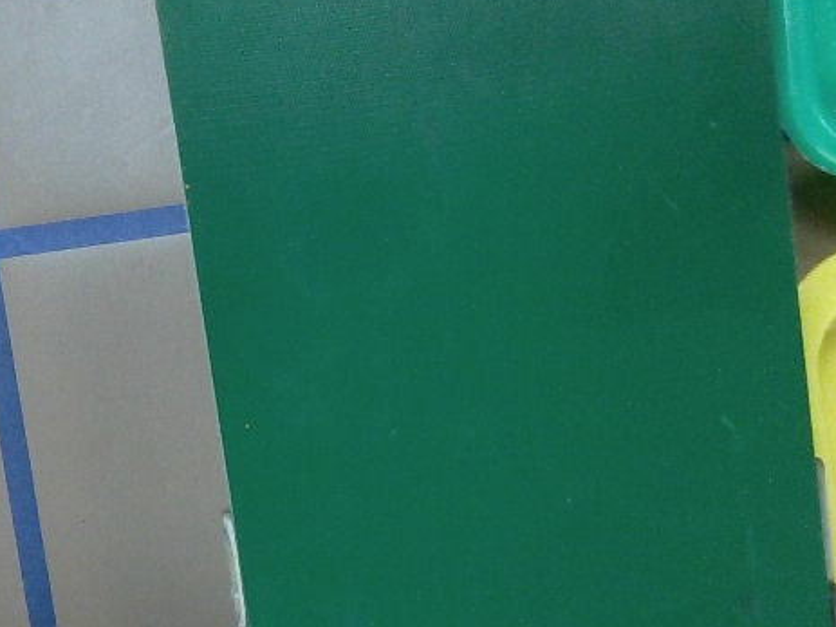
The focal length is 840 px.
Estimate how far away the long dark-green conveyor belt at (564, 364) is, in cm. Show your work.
True span ≈ 14.6 cm
Edges: (219, 402), (799, 339)
Span in the image = sqrt((799 - 219)^2 + (402 - 339)^2) = 583 px
Depth = focal length * true span / span in the image = 840 * 14.6 / 583 = 21.0 cm
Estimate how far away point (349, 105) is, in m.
0.213
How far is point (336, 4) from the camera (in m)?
0.211
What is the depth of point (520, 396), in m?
0.215
